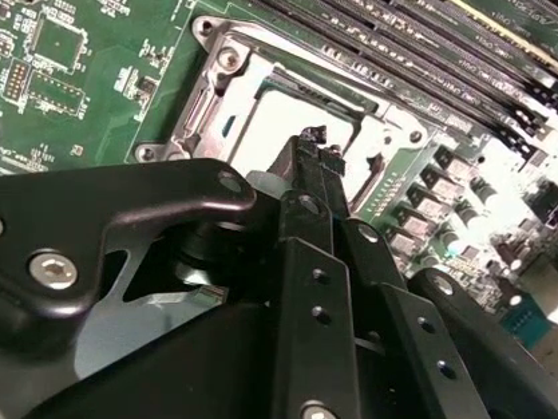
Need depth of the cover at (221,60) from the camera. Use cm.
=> Around 18.9cm
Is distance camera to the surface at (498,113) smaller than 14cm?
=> No
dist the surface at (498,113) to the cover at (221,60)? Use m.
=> Around 0.111m
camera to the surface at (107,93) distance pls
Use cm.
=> Around 20.0cm
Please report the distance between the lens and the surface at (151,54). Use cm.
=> Around 19.3cm
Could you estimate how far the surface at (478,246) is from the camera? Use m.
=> Around 0.250m
